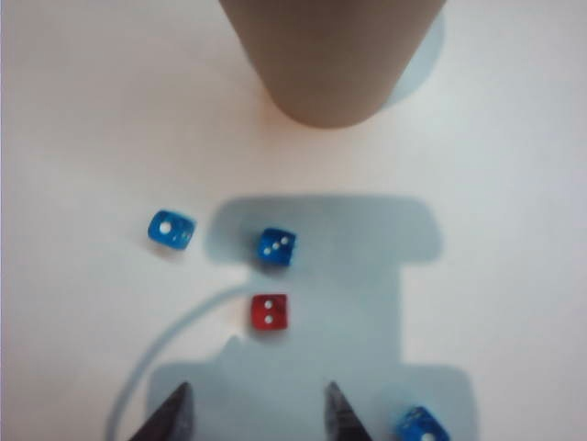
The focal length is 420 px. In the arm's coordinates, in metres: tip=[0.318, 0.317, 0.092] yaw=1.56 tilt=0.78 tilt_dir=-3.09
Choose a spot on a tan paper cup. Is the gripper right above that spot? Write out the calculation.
Tan paper cup: pixel (330, 55)
Spot straight below the gripper: (284, 358)
Offset right in the image ≈ 0.015 m
Offset up in the image ≈ 0.078 m
Image right, in the arm's axes = (cos(yaw), sin(yaw)) = (cos(1.56), sin(1.56)) = (0.011, 1.000)
Image up, in the arm's axes = (-sin(yaw), cos(yaw)) = (-1.000, 0.011)
Move = offset right * image right + offset up * image up = 0.015 * (0.011, 1.000) + 0.078 * (-1.000, 0.011) = (-0.078, 0.016) m
Goal = tip + move = (0.318, 0.317) + (-0.078, 0.016) = (0.240, 0.333) m
Distance to move = sqrt((-0.078)^2 + 0.016^2) = 0.080 m
Lined up (within 0.02 m)? 0.080 >= 0.02, so no
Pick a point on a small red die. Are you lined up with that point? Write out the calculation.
Small red die: pixel (269, 312)
Spot straight below the gripper: (284, 358)
Offset right in the image ≈ -0.005 m
Offset up in the image ≈ 0.016 m
Image right, in the arm's axes = (cos(yaw), sin(yaw)) = (cos(1.56), sin(1.56)) = (0.011, 1.000)
Image up, in the arm's axes = (-sin(yaw), cos(yaw)) = (-1.000, 0.011)
Move = offset right * image right + offset up * image up = -0.005 * (0.011, 1.000) + 0.016 * (-1.000, 0.011) = (-0.016, -0.005) m
Goal = tip + move = (0.318, 0.317) + (-0.016, -0.005) = (0.302, 0.312) m
Distance to move = sqrt((-0.016)^2 + (-0.005)^2) = 0.017 m
Lined up (within 0.02 m)? 0.017 < 0.02, so yes
